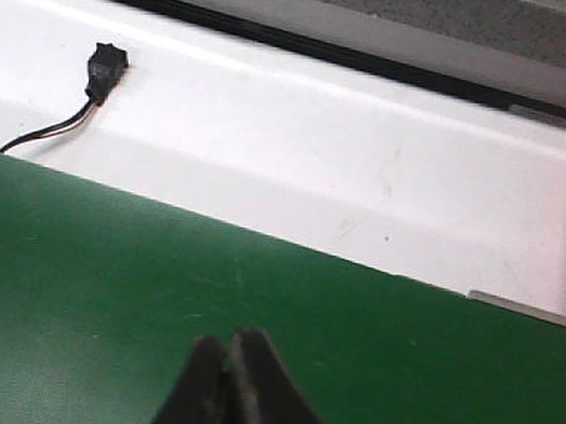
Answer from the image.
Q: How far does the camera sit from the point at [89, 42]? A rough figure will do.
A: 46 centimeters
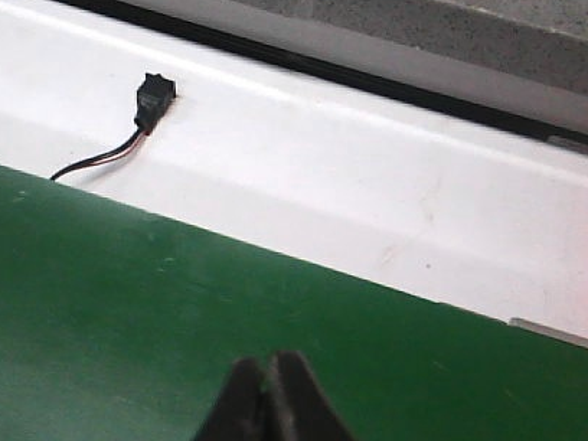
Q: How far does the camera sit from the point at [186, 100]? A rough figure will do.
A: 46 centimeters
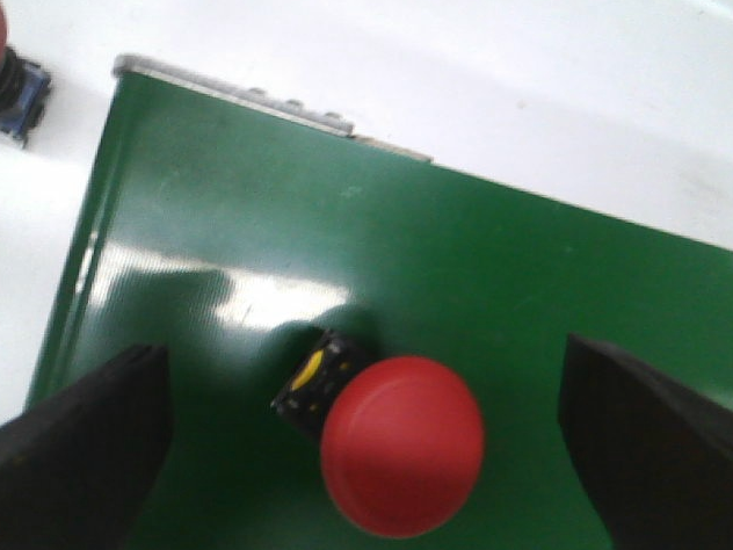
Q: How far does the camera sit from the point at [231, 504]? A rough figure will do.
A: 19 centimeters
